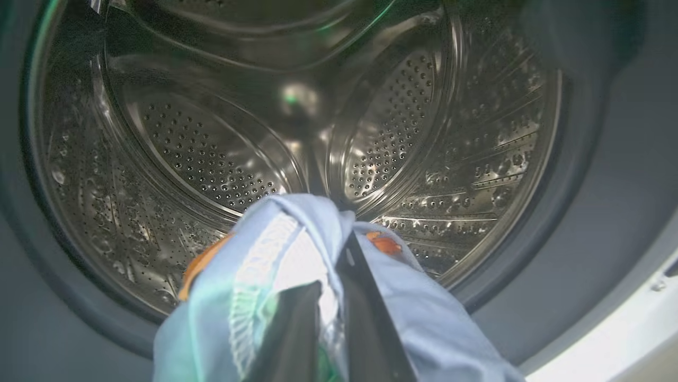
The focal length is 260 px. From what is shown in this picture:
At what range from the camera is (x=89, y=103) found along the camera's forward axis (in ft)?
0.81

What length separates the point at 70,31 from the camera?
7.86 inches

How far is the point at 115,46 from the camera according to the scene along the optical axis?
241 millimetres

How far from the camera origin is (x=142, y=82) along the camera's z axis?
0.28 m

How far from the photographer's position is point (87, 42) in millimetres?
220

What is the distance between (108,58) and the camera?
24.4 cm

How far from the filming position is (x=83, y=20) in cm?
20.6

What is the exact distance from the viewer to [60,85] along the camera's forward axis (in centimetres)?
21.5

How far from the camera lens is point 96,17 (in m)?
0.21
